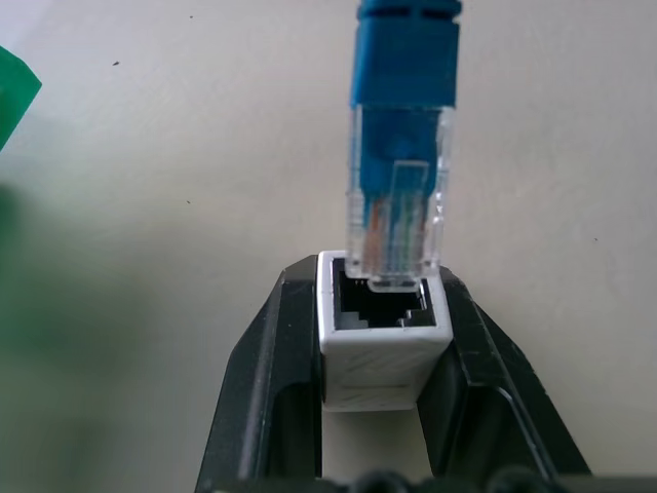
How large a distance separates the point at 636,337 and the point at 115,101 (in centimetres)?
16.6

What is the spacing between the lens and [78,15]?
0.15 metres

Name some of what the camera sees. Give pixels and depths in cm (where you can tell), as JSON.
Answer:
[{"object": "cable", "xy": [400, 153]}, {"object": "coupler", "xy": [382, 335], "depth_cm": 6.5}]

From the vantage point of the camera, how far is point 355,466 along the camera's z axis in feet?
0.26

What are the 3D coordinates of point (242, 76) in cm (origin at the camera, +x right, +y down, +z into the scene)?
(-3.0, -6.0, 13.9)

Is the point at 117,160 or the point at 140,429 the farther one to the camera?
the point at 117,160

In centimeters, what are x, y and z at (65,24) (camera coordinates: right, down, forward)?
(-10.0, -8.5, 15.1)

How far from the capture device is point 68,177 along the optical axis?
0.395ft

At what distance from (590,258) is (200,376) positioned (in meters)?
0.10

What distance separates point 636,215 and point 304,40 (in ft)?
0.39

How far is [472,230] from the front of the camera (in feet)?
0.35

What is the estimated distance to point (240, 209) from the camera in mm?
114

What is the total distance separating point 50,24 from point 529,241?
0.18m

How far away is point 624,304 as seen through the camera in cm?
9.6

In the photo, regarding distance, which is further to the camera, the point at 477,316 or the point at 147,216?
the point at 147,216

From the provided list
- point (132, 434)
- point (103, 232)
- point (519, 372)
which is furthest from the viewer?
point (103, 232)

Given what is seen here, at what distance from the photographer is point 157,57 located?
0.14 meters

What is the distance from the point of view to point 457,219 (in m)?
0.11
